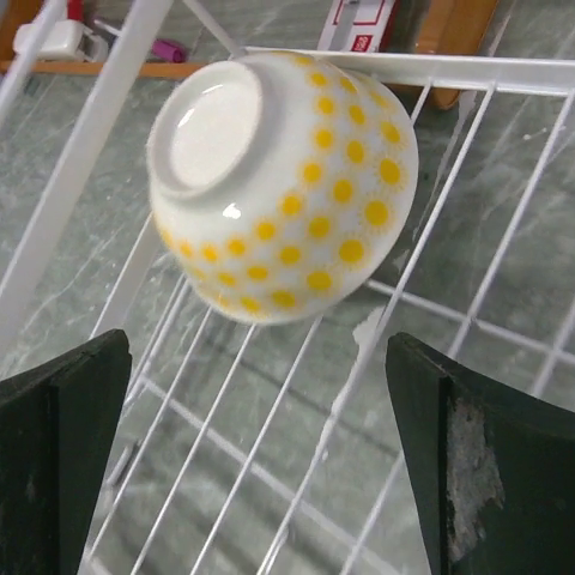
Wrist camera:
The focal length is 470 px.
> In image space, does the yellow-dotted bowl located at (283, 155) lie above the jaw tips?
Yes.
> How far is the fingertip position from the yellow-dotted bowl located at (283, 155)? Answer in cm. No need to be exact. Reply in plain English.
Measured at the fingertips, my distance to the yellow-dotted bowl located at (283, 155) is 6 cm.
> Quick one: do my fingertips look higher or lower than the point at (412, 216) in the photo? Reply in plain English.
The fingertips are lower in the photo.
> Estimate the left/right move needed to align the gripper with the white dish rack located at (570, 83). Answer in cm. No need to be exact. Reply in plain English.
In the left-right direction, the white dish rack located at (570, 83) is displaced from the claw by 10 cm right.
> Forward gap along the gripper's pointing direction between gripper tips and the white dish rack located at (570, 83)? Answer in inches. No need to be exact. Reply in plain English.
The gripper's remaining advance to be level with the white dish rack located at (570, 83) is 3 in.
